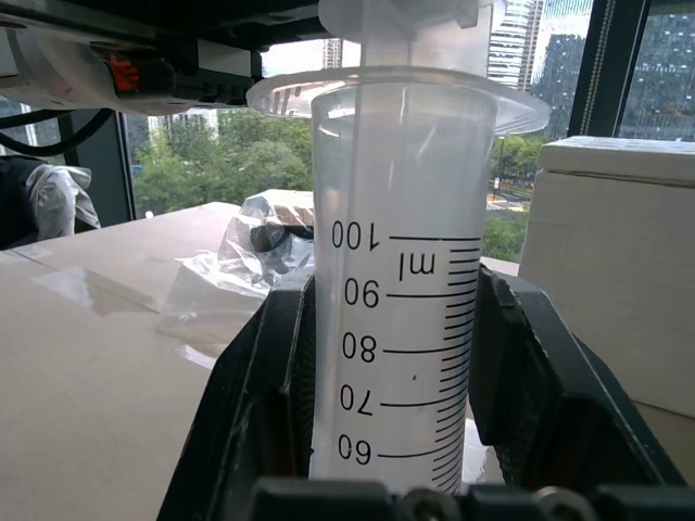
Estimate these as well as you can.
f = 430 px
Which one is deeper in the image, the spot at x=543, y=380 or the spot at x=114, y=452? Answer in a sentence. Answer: The farther one is the spot at x=114, y=452.
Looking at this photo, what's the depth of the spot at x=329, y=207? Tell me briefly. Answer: 8.1 cm or so.
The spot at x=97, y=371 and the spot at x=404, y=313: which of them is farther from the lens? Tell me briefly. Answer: The spot at x=97, y=371, I'd say.
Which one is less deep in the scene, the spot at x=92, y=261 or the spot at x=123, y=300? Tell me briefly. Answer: The spot at x=123, y=300, I think.
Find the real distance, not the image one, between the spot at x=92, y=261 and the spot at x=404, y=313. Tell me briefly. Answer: Somewhere around 57.0 cm.
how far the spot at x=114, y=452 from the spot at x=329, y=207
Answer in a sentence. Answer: My estimate is 24.9 cm.
